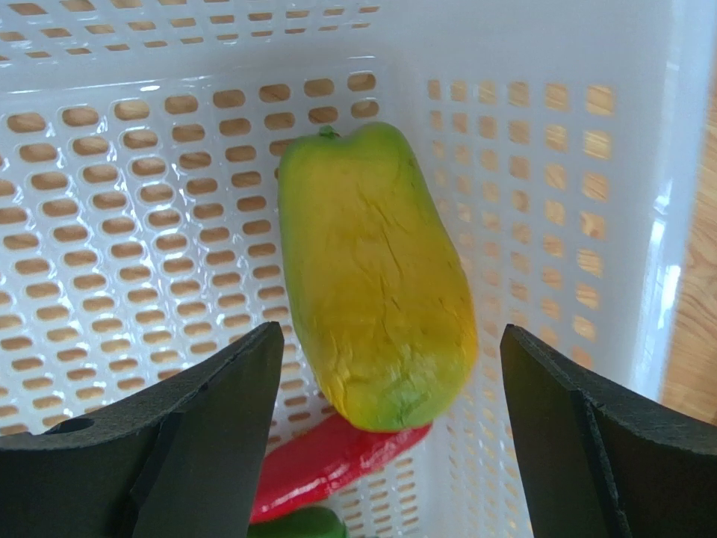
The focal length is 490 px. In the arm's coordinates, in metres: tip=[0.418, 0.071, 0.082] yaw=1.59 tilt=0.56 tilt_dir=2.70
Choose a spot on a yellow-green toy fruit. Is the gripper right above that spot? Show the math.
Yellow-green toy fruit: pixel (379, 292)
Spot straight below the gripper: (391, 335)
Offset right in the image ≈ -0.003 m
Offset up in the image ≈ 0.012 m
Image right, in the arm's axes = (cos(yaw), sin(yaw)) = (cos(1.59), sin(1.59)) = (-0.019, 1.000)
Image up, in the arm's axes = (-sin(yaw), cos(yaw)) = (-1.000, -0.019)
Move = offset right × image right + offset up × image up = -0.003 × (-0.019, 1.000) + 0.012 × (-1.000, -0.019) = (-0.012, -0.003) m
Goal = tip + move = (0.418, 0.071) + (-0.012, -0.003) = (0.406, 0.068) m
Length of the move = √((-0.012)² + (-0.003)²) = 0.012 m
Lined up (within 0.02 m)? 0.012 < 0.02, so yes
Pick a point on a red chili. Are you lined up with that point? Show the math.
Red chili: pixel (323, 460)
Spot straight below the gripper: (391, 335)
Offset right in the image ≈ -0.020 m
Offset up in the image ≈ -0.081 m
Image right, in the arm's axes = (cos(yaw), sin(yaw)) = (cos(1.59), sin(1.59)) = (-0.019, 1.000)
Image up, in the arm's axes = (-sin(yaw), cos(yaw)) = (-1.000, -0.019)
Move = offset right × image right + offset up × image up = -0.020 × (-0.019, 1.000) + (-0.081) × (-1.000, -0.019) = (0.081, -0.018) m
Goal = tip + move = (0.418, 0.071) + (0.081, -0.018) = (0.499, 0.053) m
Length of the move = √(0.081² + (-0.018)²) = 0.083 m
Lined up (within 0.02 m)? 0.083 ≥ 0.02, so no
